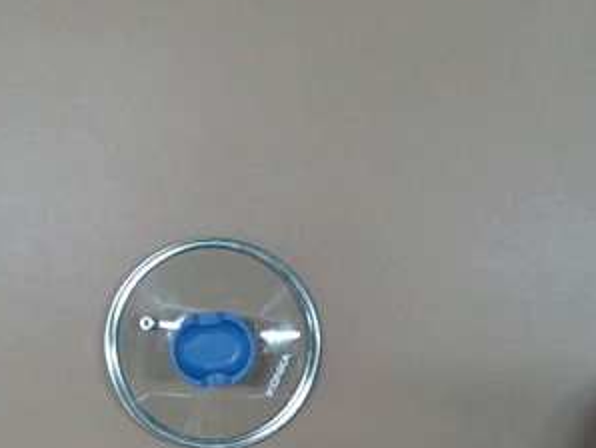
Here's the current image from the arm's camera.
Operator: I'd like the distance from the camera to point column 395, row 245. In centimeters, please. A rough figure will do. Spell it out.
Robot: Sixty-four centimetres.
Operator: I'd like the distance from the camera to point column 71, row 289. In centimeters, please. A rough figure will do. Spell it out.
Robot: Sixty-one centimetres.
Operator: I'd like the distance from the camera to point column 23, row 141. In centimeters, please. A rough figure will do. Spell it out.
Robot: Sixty-two centimetres.
